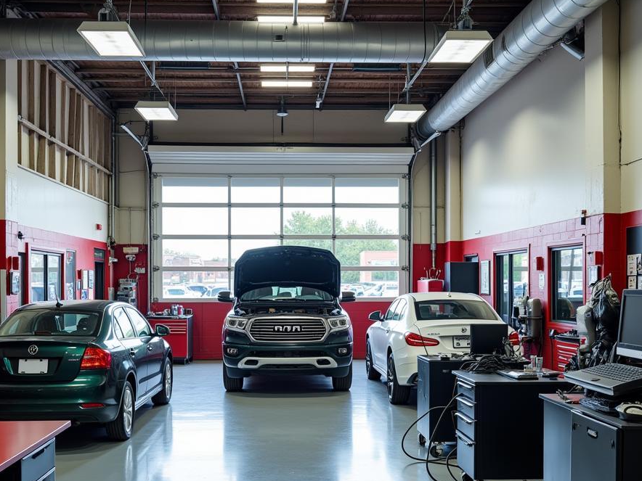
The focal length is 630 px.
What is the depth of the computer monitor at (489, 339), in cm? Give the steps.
Edge pixels: (470, 339), (507, 339)
True span ≈ 32.2 cm
Apparent span = 507 − 470 = 37 px
Distance from the camera = focal length × true span / apparent span = 630 × 32.2 / 37 = 548.3 cm
